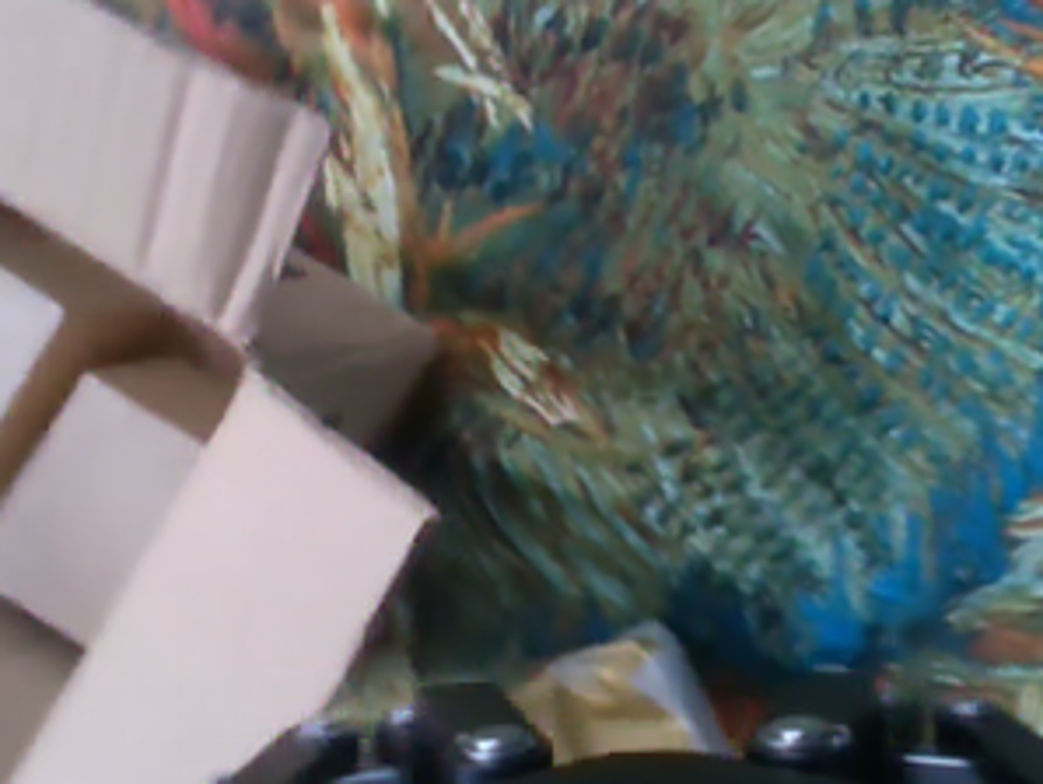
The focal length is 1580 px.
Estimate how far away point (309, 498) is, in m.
0.291
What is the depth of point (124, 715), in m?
0.303
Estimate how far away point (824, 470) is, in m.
0.432
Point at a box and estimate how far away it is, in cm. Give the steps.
Position in the image: (71, 533)
Opposite edges: (25, 607), (169, 363)
Span in pixels = √((169 − 25)² + (607 − 363)²) = 283 px
Real span ≈ 6.9 cm
Depth = focal length × real span ÷ span in pixels = 1580 × 6.9 ÷ 283 = 38.5 cm
